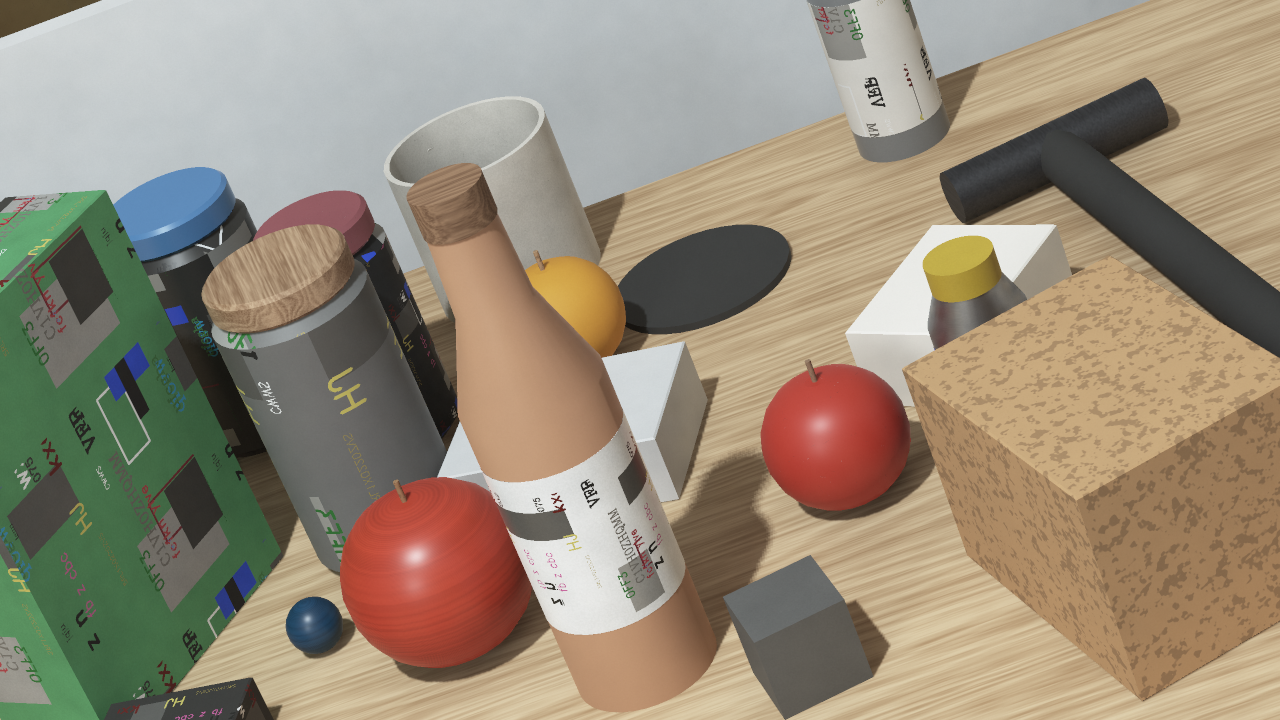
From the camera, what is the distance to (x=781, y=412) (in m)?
1.271

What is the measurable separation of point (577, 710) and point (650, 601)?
0.065m

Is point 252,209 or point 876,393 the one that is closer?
point 876,393

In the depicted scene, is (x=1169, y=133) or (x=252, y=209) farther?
(x=252, y=209)

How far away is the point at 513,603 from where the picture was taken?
4.158 ft

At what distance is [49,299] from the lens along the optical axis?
1293 millimetres

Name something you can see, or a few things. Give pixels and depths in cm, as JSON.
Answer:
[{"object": "bottle", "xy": [562, 463], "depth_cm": 116.4}, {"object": "coaster", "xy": [704, 278], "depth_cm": 150.3}]

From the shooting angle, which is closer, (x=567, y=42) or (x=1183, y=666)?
(x=1183, y=666)

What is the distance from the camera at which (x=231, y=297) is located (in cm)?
131.7

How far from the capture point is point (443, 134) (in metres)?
1.577

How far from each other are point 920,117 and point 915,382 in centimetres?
38.2

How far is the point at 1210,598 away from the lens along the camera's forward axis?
43.82 inches

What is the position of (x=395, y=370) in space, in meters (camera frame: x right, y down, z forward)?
(-0.108, 0.005, 1.346)

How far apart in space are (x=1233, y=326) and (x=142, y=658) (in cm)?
49.1

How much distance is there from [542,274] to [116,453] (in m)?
0.233

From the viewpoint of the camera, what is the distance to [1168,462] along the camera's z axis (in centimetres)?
108.4

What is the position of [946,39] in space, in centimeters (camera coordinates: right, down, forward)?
(18.6, -19.5, 186.1)

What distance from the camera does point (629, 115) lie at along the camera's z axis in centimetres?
186.2
